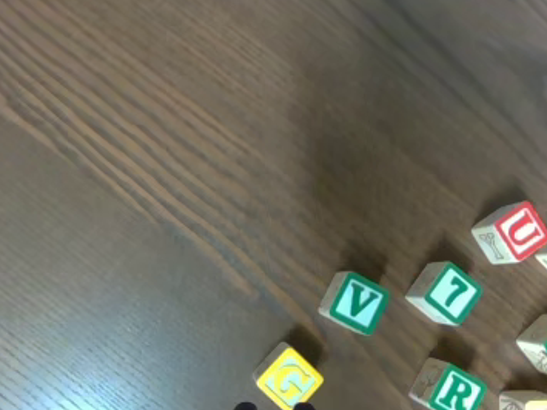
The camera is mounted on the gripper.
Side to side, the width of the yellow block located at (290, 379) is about 30 mm.
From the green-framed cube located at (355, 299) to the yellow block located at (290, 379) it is 61 mm.
